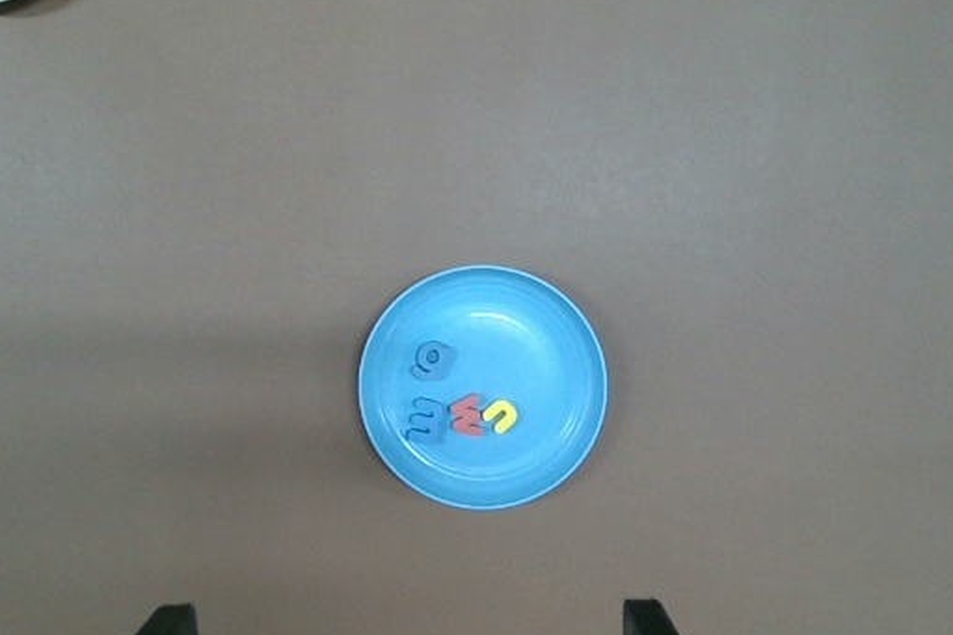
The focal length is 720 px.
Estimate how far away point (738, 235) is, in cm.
57.0
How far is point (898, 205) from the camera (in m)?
0.562
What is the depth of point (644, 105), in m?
0.558
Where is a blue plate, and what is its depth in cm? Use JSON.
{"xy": [483, 382], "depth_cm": 58.7}
